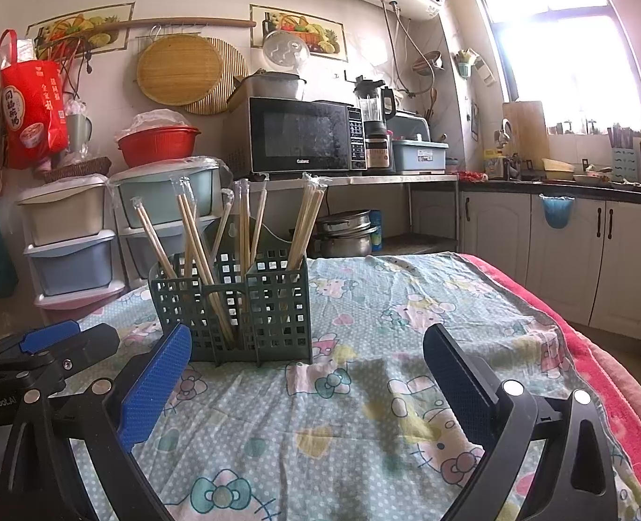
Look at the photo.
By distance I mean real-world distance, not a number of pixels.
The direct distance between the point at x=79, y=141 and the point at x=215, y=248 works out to 99.4 cm.
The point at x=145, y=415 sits 6.6 cm from the camera.
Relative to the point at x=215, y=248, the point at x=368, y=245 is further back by 81.4 cm.
